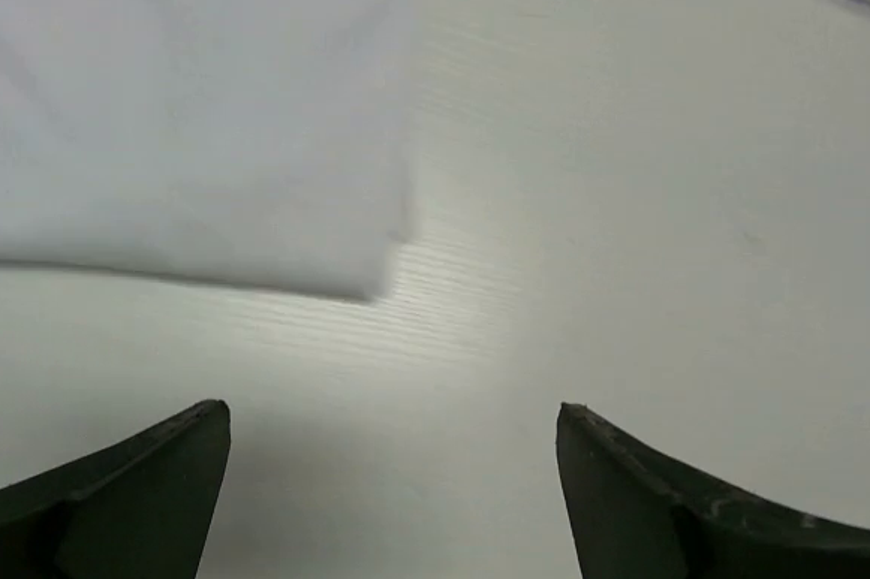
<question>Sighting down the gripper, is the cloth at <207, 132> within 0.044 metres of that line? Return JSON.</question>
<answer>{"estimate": false}</answer>
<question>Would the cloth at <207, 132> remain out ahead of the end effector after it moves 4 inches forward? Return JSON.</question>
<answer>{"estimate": true}</answer>
